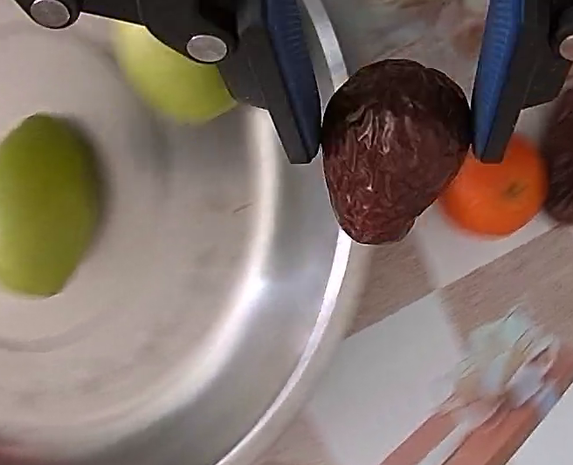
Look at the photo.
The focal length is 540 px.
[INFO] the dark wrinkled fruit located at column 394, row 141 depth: 10.8 centimeters
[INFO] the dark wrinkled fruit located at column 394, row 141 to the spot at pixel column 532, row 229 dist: 11.9 centimeters
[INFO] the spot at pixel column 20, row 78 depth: 16.3 centimeters
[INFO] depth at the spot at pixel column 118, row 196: 17.6 centimeters
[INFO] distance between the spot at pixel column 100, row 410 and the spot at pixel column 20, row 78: 11.9 centimeters
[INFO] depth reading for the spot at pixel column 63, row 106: 16.7 centimeters
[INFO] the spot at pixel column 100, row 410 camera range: 18.3 centimeters
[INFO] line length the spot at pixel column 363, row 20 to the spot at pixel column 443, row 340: 12.5 centimeters
